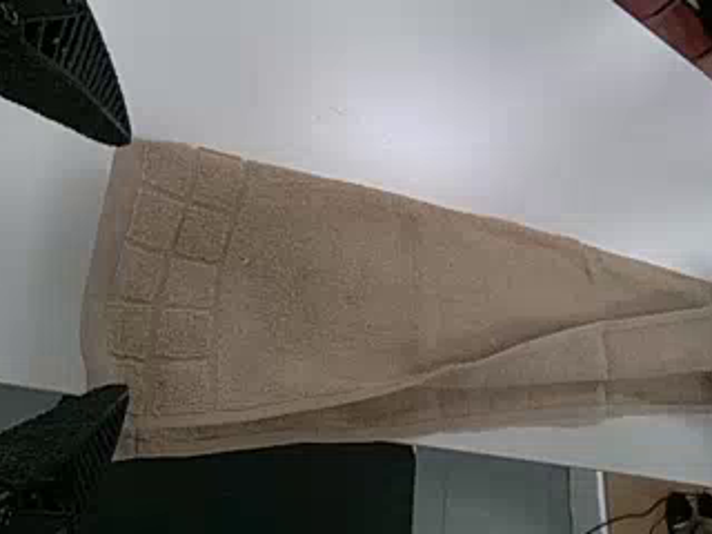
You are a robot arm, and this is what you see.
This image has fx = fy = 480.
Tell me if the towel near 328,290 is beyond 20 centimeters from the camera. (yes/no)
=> yes
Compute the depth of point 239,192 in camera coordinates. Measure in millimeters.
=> 281 millimeters
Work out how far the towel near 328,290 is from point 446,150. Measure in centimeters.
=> 17.7 centimeters
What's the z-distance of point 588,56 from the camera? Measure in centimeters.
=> 59.0 centimeters
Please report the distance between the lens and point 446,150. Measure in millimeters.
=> 408 millimeters
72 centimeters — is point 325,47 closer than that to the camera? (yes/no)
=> yes
